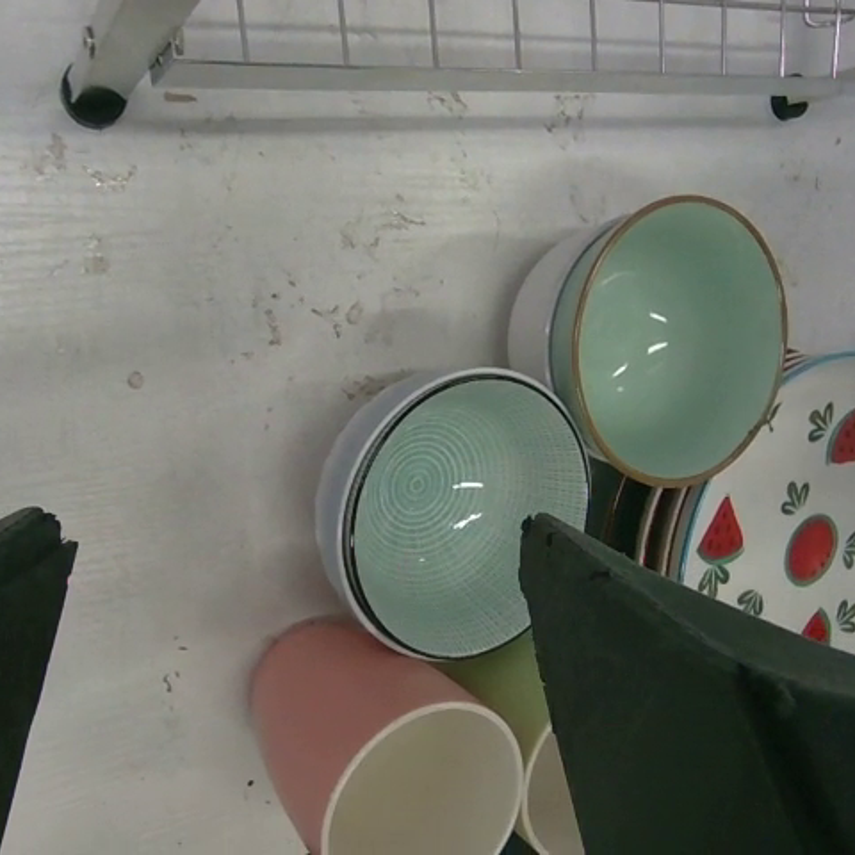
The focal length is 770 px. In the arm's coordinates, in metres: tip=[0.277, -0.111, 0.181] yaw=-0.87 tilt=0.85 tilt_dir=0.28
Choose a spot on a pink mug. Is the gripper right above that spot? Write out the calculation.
Pink mug: at (394, 765)
Spot straight below the gripper: (121, 424)
Offset right in the image ≈ 0.097 m
Offset up in the image ≈ -0.139 m
Image right, in the arm's axes = (cos(yaw), sin(yaw)) = (cos(-0.87), sin(-0.87)) = (0.645, -0.764)
Image up, in the arm's axes = (-sin(yaw), cos(yaw)) = (0.764, 0.645)
Move = offset right · image right + offset up · image up = 0.097 · (0.645, -0.764) + (-0.139) · (0.764, 0.645) = (-0.044, -0.164) m
Goal = tip + move = (0.277, -0.111) + (-0.044, -0.164) = (0.233, -0.275) m
Distance to move = √((-0.044)² + (-0.164)²) = 0.170 m
Lined up (within 0.02 m)? 0.170 ≥ 0.02, so no
